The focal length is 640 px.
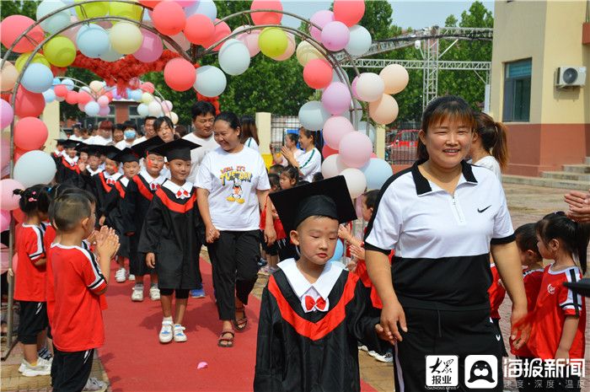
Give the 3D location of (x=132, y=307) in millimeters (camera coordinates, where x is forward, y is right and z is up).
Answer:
(6906, -1738, -1192)

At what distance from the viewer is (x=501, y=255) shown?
2.96 m

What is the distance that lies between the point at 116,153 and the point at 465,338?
6.20m

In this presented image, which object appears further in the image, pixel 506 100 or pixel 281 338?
pixel 506 100

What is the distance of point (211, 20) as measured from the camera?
274 inches

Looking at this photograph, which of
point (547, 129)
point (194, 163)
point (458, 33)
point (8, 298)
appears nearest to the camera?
point (8, 298)

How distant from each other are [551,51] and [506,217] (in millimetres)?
19564

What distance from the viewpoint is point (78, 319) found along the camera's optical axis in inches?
153

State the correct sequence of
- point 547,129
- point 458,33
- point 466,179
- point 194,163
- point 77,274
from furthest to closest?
point 458,33, point 547,129, point 194,163, point 77,274, point 466,179

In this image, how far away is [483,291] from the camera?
9.32ft

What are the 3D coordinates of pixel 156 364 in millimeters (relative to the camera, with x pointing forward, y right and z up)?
(5090, -1095, -1331)

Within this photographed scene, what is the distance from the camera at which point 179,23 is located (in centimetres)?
652

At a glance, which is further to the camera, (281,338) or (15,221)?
(15,221)

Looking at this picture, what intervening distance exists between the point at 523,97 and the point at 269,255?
53.0 ft

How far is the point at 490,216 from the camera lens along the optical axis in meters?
2.84

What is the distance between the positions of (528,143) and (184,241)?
17827 mm

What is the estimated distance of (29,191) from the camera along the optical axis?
4777 mm

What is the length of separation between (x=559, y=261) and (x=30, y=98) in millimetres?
4602

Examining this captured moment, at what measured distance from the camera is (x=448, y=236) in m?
2.74

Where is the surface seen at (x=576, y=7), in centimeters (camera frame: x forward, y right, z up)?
(2039, 892, 597)

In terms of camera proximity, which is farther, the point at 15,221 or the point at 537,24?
the point at 537,24

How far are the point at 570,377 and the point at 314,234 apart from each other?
5.48ft

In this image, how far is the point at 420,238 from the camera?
9.07ft
